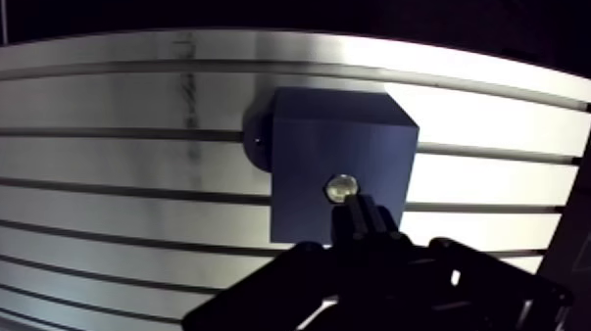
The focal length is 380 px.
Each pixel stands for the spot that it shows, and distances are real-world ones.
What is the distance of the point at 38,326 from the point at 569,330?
271.3cm

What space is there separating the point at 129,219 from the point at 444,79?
270mm

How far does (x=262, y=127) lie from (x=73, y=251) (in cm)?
22.6

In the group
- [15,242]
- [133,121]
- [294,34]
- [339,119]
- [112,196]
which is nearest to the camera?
[339,119]

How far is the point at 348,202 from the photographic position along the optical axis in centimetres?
16.9

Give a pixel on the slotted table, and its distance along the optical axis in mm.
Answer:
[114,152], 264 mm

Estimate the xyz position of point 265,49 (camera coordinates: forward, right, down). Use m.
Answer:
(0.235, -0.019, -0.075)

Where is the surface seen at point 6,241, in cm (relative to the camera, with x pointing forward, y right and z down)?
(30.6, -30.6, 7.9)

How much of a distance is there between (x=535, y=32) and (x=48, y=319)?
133.7 cm

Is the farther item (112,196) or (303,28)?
(112,196)

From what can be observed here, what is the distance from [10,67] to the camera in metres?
0.232

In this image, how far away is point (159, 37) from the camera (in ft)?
0.751

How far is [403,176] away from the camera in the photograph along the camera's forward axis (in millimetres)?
196

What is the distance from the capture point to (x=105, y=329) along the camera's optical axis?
1.166 feet

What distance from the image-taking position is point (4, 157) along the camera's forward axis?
265mm

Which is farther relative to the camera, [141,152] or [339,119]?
[141,152]

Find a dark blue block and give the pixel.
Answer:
[341, 157]

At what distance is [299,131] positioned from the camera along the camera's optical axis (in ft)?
0.608

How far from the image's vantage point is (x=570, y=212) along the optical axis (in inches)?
57.46
